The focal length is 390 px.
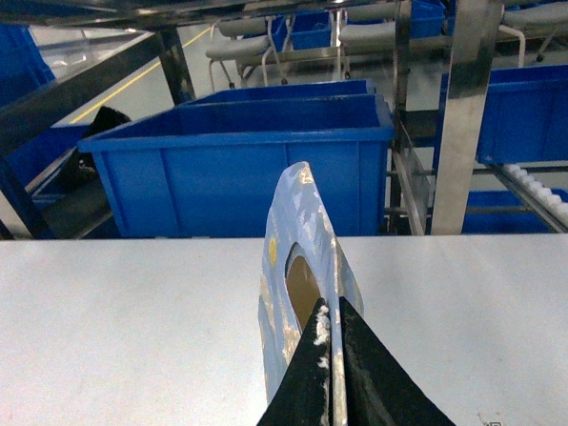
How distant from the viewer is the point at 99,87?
2.907 feet

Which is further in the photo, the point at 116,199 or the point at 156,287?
the point at 116,199

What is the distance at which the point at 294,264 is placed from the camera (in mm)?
143

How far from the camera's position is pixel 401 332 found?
378mm

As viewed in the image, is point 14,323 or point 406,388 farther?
point 14,323

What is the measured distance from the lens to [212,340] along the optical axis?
40.4 centimetres

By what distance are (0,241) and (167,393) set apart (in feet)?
1.431

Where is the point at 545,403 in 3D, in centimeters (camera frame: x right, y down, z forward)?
(21.5, 15.7, 30.1)

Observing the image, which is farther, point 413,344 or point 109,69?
point 109,69

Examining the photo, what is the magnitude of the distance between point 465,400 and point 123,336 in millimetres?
350

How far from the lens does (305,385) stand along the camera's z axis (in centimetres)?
6.8

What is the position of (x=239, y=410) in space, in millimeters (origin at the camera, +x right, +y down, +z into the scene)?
(-39, 176, 335)

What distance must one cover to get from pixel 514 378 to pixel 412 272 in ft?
0.493

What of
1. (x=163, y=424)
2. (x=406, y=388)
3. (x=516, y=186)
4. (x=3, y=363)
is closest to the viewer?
(x=406, y=388)

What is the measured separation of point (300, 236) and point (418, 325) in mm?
301

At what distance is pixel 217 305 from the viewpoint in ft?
1.456

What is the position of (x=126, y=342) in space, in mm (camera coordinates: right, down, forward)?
(-171, 142, 417)

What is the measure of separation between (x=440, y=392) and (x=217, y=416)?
19.6 centimetres

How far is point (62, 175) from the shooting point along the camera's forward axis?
3.655 feet

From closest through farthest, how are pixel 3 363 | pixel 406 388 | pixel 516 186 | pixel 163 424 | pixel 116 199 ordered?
1. pixel 406 388
2. pixel 163 424
3. pixel 3 363
4. pixel 116 199
5. pixel 516 186

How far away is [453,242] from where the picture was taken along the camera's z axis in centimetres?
46.7

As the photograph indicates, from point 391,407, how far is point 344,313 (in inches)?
1.05

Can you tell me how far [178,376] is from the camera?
1.222 ft
